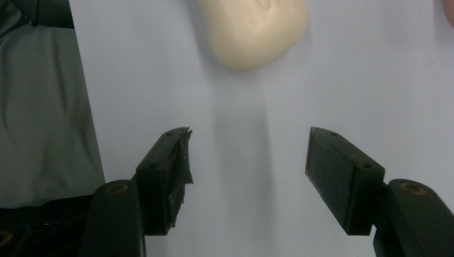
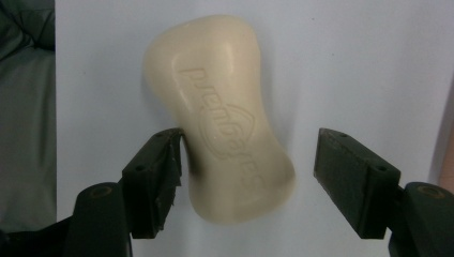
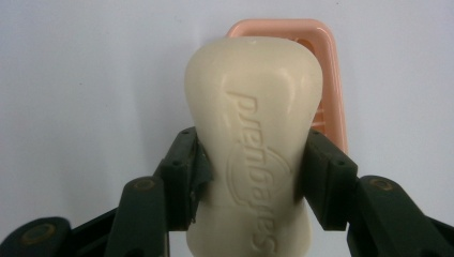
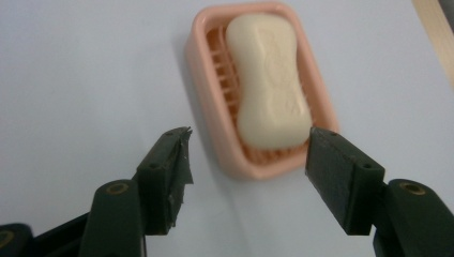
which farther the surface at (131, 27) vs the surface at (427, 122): surface at (427, 122)
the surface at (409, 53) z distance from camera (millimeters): 245
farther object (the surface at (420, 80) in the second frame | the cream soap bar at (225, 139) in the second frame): surface at (420, 80) in the second frame
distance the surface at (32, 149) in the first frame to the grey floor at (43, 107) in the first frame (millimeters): 33
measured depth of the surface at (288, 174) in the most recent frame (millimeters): 186
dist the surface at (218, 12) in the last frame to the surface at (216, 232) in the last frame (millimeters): 156
